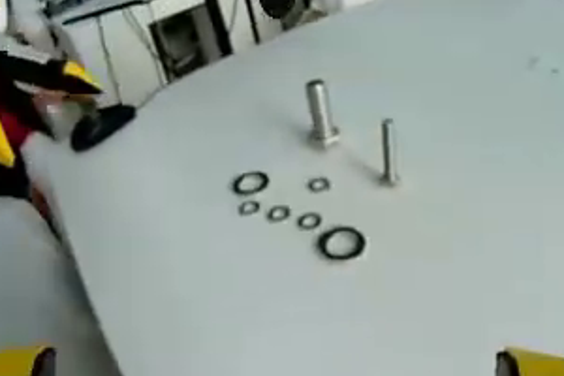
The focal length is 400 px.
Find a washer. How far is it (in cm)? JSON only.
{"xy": [341, 230], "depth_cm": 30.5}
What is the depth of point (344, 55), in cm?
59.1
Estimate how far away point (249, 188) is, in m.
0.376
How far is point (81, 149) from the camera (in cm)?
52.4
